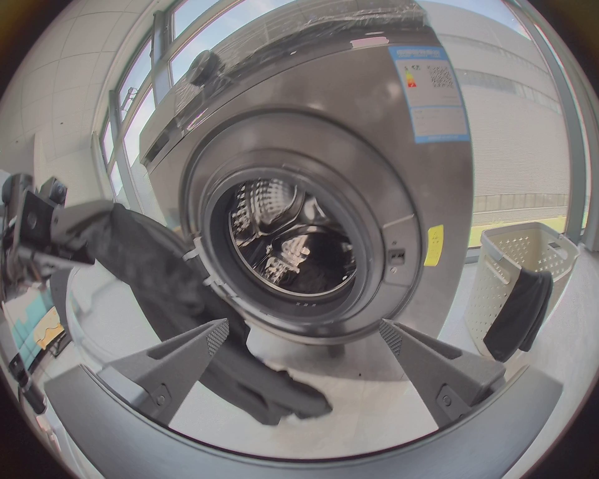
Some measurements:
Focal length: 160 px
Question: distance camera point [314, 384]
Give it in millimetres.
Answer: Around 417 millimetres.

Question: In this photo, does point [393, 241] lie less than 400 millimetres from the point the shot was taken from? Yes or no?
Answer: yes

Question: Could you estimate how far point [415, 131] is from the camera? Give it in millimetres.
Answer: It's about 121 millimetres away.

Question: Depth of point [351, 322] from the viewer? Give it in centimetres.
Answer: 27.7 centimetres or so.

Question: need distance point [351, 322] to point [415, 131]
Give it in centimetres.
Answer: ~30.6 centimetres

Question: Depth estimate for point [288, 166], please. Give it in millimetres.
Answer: Depth: 188 millimetres.

